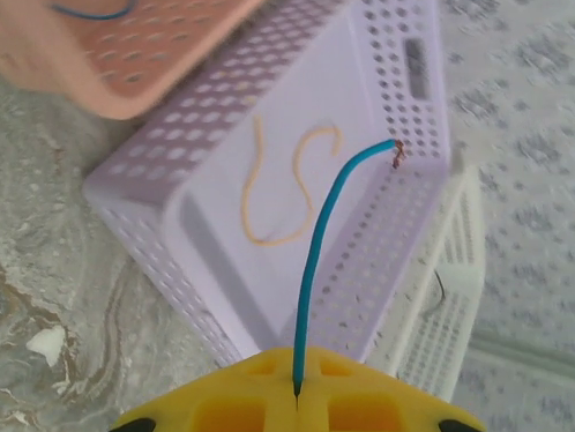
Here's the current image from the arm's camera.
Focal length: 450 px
front-most of pixel (16, 235), pixel (158, 213): pixel (158, 213)
pixel (165, 50) or pixel (81, 409) nearer camera: pixel (165, 50)
pixel (341, 400) depth: 0.072 m
pixel (163, 311) distance to camera: 0.298 m
sensor-to-pixel (557, 183) distance: 0.525 m
